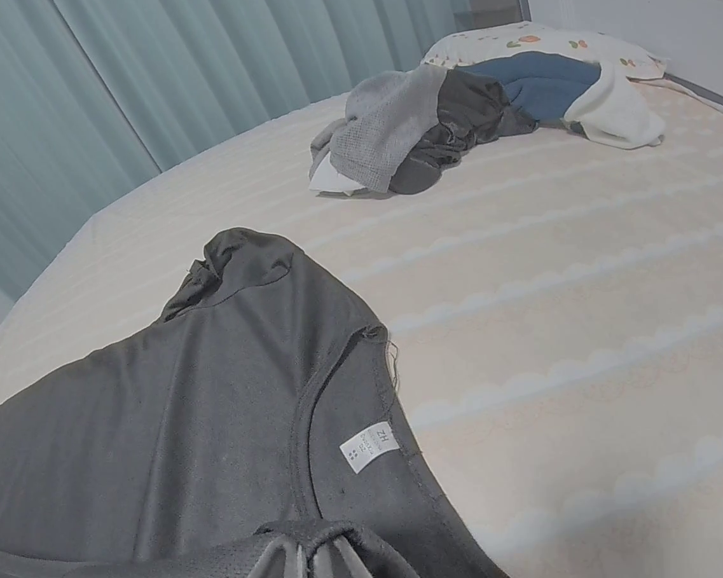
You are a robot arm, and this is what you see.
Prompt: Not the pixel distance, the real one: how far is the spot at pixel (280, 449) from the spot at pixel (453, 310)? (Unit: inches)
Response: 6 in

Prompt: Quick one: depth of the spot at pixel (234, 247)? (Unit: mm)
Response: 385 mm

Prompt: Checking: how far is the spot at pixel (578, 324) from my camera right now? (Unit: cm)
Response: 21 cm

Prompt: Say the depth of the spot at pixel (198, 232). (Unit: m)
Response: 0.51 m

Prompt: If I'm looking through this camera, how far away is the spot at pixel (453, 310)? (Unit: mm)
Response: 245 mm

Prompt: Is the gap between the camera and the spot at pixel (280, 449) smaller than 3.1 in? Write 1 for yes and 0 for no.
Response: 0

